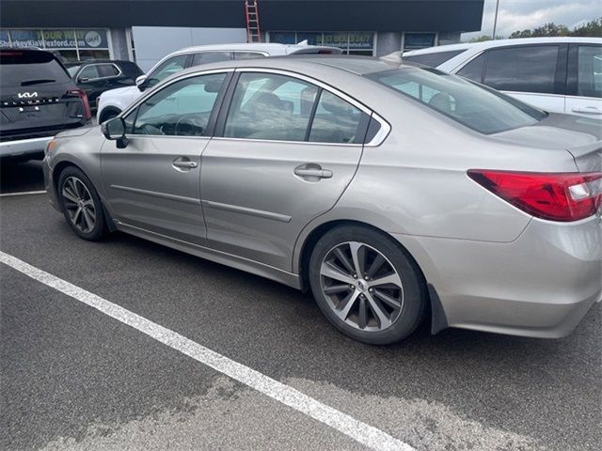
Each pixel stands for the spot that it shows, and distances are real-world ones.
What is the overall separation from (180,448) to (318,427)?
0.63 meters

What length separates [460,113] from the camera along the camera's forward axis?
269 centimetres

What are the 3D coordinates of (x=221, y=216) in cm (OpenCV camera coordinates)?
(-55, -6, 325)

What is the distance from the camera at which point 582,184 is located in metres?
2.18

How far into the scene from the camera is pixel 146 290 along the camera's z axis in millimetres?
3506

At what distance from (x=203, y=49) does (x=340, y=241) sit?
5.75 meters

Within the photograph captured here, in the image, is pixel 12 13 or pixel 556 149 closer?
pixel 556 149

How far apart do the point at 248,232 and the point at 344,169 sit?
873mm

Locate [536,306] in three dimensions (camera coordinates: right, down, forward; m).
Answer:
(1.12, 0.39, 2.24)

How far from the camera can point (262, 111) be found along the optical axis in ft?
10.2

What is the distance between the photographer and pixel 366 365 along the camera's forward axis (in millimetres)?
2619

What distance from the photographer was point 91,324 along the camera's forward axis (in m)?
3.05

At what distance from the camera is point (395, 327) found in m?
2.62

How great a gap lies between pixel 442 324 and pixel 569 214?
2.70 feet

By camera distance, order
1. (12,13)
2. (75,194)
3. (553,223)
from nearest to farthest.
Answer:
(553,223) → (75,194) → (12,13)

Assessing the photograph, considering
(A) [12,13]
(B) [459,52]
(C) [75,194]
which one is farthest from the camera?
(A) [12,13]

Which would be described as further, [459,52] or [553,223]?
[459,52]

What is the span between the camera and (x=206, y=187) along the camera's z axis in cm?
325

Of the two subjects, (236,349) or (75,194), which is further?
(75,194)

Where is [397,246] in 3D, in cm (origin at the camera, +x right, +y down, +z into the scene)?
(51, 11, 249)

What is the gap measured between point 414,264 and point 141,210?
2340 millimetres

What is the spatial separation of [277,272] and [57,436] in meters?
1.50

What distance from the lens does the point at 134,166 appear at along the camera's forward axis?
146 inches
